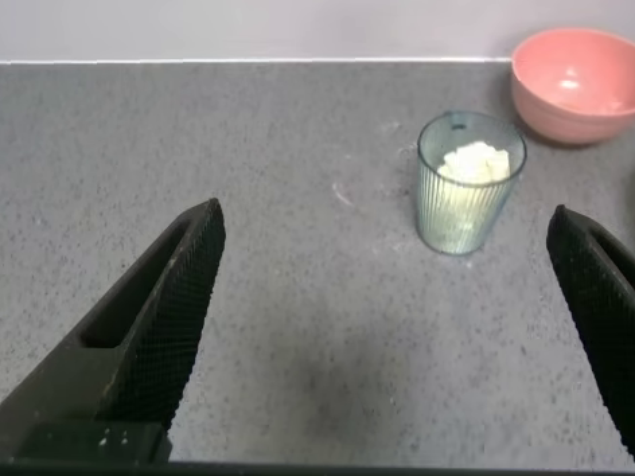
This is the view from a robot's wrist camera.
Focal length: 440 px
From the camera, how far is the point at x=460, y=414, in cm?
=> 32.3 cm.
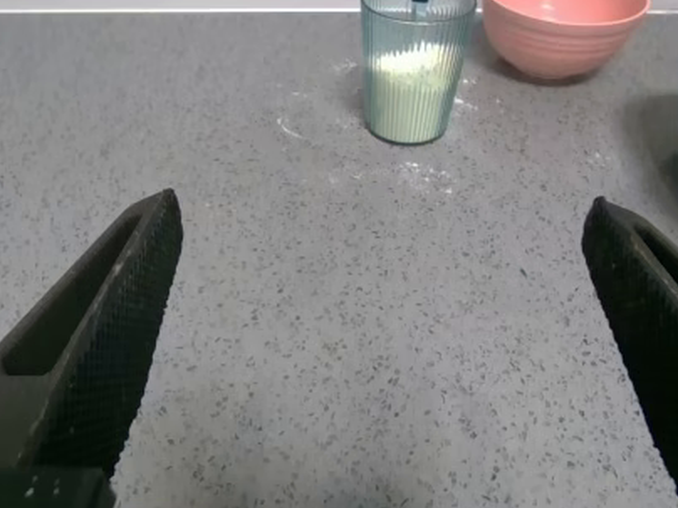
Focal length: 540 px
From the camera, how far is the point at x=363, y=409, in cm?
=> 28.9 cm.
